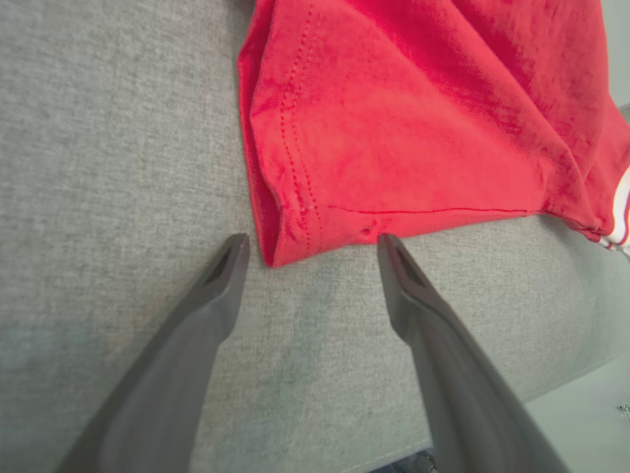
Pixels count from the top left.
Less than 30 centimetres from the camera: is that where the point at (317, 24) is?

yes

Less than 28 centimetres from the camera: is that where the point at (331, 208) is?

yes

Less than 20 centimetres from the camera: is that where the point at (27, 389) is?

yes

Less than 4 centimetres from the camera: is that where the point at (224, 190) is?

no

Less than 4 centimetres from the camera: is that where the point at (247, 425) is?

no

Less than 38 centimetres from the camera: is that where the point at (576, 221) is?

yes

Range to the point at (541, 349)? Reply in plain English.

The distance between the lens and the point at (541, 349) is 22.2 centimetres.

